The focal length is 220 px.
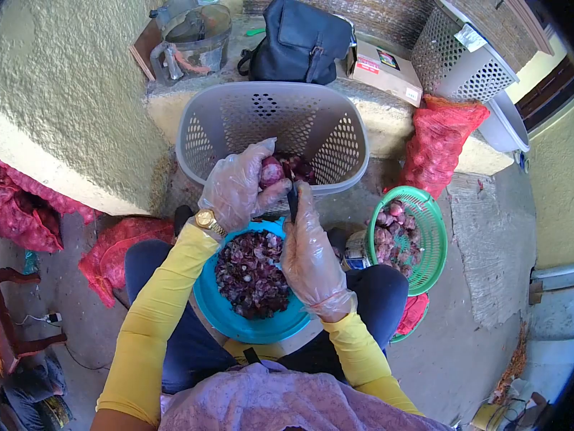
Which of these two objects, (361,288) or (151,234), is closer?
(361,288)

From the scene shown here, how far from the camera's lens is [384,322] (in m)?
0.35

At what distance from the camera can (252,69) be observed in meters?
0.53

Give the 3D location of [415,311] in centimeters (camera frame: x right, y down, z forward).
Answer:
(48.8, 35.4, 67.3)

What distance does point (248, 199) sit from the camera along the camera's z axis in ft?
0.96

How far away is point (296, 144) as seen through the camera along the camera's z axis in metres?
0.82

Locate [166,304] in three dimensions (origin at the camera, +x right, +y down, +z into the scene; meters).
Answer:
(-0.170, 0.128, 0.263)

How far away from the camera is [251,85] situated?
518mm

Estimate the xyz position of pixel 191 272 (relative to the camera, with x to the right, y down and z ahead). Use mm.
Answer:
(-134, 81, 286)

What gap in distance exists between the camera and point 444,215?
3.283 ft

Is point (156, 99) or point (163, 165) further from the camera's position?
point (163, 165)

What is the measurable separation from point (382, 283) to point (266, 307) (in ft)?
1.50

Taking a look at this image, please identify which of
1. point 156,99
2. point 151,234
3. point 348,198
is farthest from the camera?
point 348,198

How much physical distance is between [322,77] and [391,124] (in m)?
0.34

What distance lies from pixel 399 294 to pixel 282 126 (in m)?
0.63

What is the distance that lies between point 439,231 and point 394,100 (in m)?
0.48

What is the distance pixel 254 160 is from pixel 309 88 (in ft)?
1.30

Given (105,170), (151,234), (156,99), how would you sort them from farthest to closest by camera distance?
(151,234) > (156,99) > (105,170)

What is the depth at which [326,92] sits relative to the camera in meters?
0.52

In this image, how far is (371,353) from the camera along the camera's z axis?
27.1 centimetres

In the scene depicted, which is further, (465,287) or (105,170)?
(465,287)

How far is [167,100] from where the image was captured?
1.785 feet

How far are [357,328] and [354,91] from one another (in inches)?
26.37
